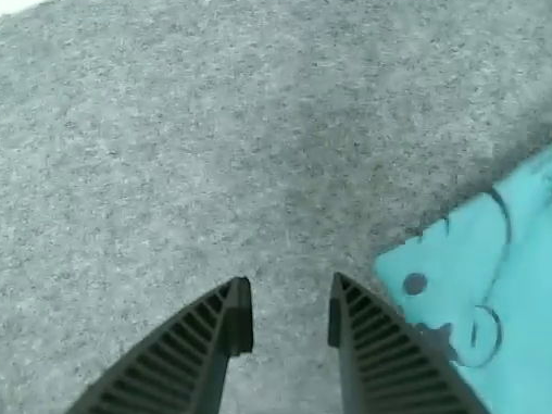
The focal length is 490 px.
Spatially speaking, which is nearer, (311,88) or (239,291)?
(239,291)

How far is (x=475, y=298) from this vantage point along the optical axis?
21.7cm

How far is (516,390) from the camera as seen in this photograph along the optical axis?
0.676ft

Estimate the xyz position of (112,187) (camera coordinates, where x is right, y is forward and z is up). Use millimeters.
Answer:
(-86, 260, 10)

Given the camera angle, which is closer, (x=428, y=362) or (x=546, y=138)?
(x=428, y=362)

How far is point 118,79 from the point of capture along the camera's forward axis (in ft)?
0.90

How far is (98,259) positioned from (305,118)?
13.0 centimetres

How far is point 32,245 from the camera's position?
25.6 centimetres

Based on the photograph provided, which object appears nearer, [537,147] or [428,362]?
[428,362]

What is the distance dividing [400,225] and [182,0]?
0.18 m

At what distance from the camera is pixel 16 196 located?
0.862 feet

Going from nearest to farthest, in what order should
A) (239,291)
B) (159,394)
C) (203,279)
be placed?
(159,394) < (239,291) < (203,279)

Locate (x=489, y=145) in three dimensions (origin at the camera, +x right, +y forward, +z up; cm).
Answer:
(11.0, 25.2, 3.2)

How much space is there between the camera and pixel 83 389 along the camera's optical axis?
239 mm

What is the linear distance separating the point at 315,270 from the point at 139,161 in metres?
0.11

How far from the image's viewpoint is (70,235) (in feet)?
0.84

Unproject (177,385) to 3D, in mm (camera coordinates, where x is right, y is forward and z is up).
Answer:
(-19, 93, -34)

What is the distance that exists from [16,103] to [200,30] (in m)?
0.11

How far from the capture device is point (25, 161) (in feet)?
0.88

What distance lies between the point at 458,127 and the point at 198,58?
0.14 metres

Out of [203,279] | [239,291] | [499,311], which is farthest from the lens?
[203,279]

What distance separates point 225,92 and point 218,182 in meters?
0.05

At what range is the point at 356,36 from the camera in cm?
27.1
